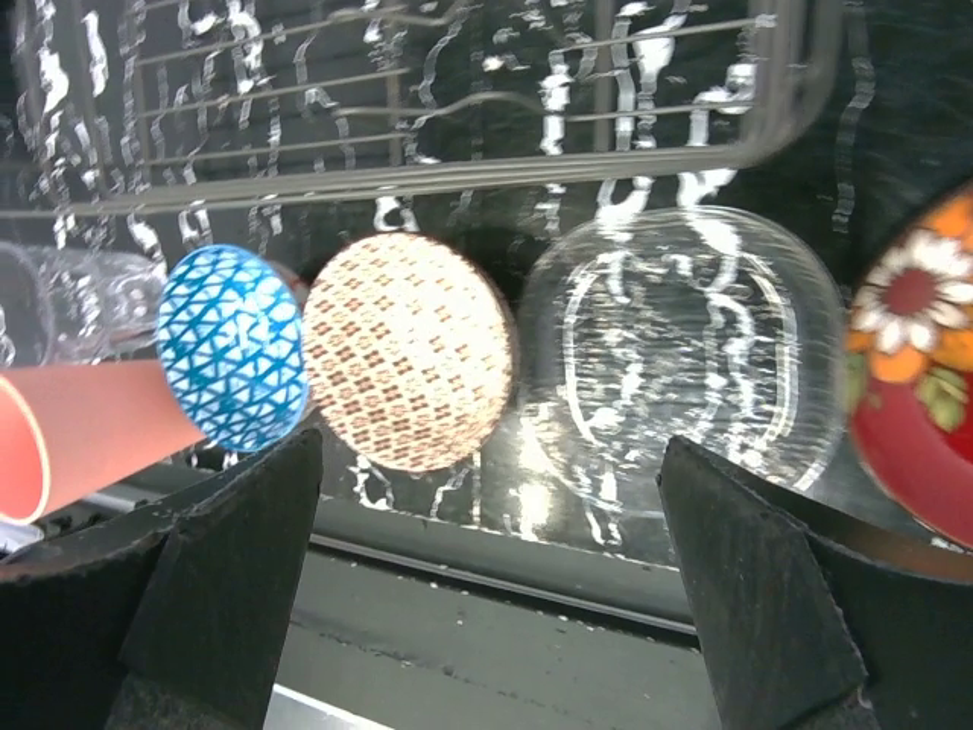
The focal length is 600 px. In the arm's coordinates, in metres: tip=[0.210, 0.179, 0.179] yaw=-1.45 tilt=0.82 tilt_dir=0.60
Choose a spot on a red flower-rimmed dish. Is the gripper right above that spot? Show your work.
Red flower-rimmed dish: pixel (909, 326)
Where the gripper would land: (639, 360)
Gap right in the picture ≈ 0.111 m
Gap up in the picture ≈ 0.022 m
Picture right, in the arm's axes = (cos(yaw), sin(yaw)) = (cos(-1.45), sin(-1.45)) = (0.121, -0.993)
Picture up, in the arm's axes = (-sin(yaw), cos(yaw)) = (0.993, 0.121)
Move = gap right × picture right + gap up × picture up = 0.111 × (0.121, -0.993) + 0.022 × (0.993, 0.121) = (0.035, -0.108) m
Target = tip + move = (0.210, 0.179) + (0.035, -0.108) = (0.245, 0.071) m
Length of the move = √(0.035² + (-0.108)²) = 0.114 m
Lined up (within 0.02 m)? 0.114 ≥ 0.02, so no
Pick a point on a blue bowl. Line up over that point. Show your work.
Blue bowl: pixel (228, 335)
Where the gripper would land: (639, 360)
Gap right in the picture ≈ -0.216 m
Gap up in the picture ≈ 0.010 m
Picture right, in the arm's axes = (cos(yaw), sin(yaw)) = (cos(-1.45), sin(-1.45)) = (0.121, -0.993)
Picture up, in the arm's axes = (-sin(yaw), cos(yaw)) = (0.993, 0.121)
Move = gap right × picture right + gap up × picture up = -0.216 × (0.121, -0.993) + 0.010 × (0.993, 0.121) = (-0.016, 0.216) m
Target = tip + move = (0.210, 0.179) + (-0.016, 0.216) = (0.194, 0.395) m
Length of the move = √((-0.016)² + 0.216²) = 0.217 m
Lined up to begin with (within 0.02 m)? 0.217 ≥ 0.02, so no
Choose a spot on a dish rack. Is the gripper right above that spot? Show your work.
Dish rack: pixel (198, 99)
Where the gripper would land: (639, 360)
Gap right in the picture ≈ -0.288 m
Gap up in the picture ≈ 0.158 m
Picture right, in the arm's axes = (cos(yaw), sin(yaw)) = (cos(-1.45), sin(-1.45)) = (0.121, -0.993)
Picture up, in the arm's axes = (-sin(yaw), cos(yaw)) = (0.993, 0.121)
Move = gap right × picture right + gap up × picture up = -0.288 × (0.121, -0.993) + 0.158 × (0.993, 0.121) = (0.122, 0.305) m
Target = tip + move = (0.210, 0.179) + (0.122, 0.305) = (0.332, 0.484) m
Length of the move = √(0.122² + 0.305²) = 0.328 m
Lined up (within 0.02 m)? 0.328 ≥ 0.02, so no
